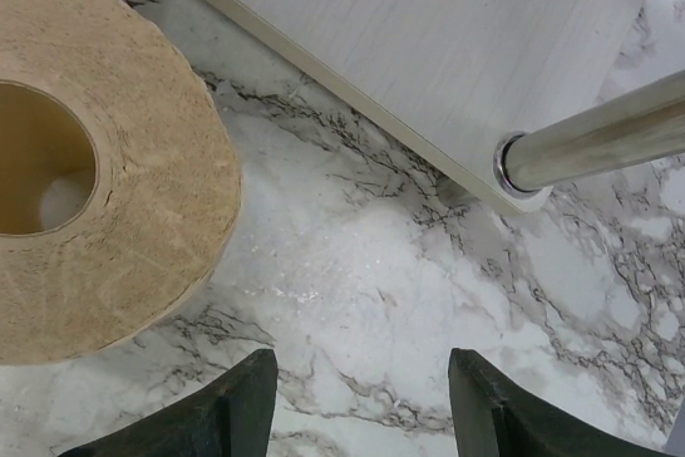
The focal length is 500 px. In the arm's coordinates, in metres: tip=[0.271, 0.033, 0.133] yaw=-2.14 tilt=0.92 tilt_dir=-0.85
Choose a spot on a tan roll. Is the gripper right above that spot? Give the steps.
Tan roll: at (108, 207)
Where the gripper would land: (291, 330)
Gap right in the image ≈ -0.070 m
Gap up in the image ≈ 0.044 m
Image right, in the arm's axes = (cos(yaw), sin(yaw)) = (cos(-2.14), sin(-2.14)) = (-0.539, -0.842)
Image up, in the arm's axes = (-sin(yaw), cos(yaw)) = (0.842, -0.539)
Move = gap right × image right + gap up × image up = -0.070 × (-0.539, -0.842) + 0.044 × (0.842, -0.539) = (0.075, 0.035) m
Target = tip + move = (0.271, 0.033) + (0.075, 0.035) = (0.346, 0.068) m
Length of the move = √(0.075² + 0.035²) = 0.083 m
Lined up (within 0.02 m)? 0.083 ≥ 0.02, so no
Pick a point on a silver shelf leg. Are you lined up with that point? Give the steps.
Silver shelf leg: at (659, 113)
Where the gripper would land: (291, 330)
Gap right in the image ≈ 0.084 m
Gap up in the image ≈ 0.073 m
Image right, in the arm's axes = (cos(yaw), sin(yaw)) = (cos(-2.14), sin(-2.14)) = (-0.539, -0.842)
Image up, in the arm's axes = (-sin(yaw), cos(yaw)) = (0.842, -0.539)
Move = gap right × image right + gap up × image up = 0.084 × (-0.539, -0.842) + 0.073 × (0.842, -0.539) = (0.016, -0.110) m
Target = tip + move = (0.271, 0.033) + (0.016, -0.110) = (0.287, -0.077) m
Length of the move = √(0.016² + (-0.110)²) = 0.111 m
Lined up (within 0.02 m)? 0.111 ≥ 0.02, so no
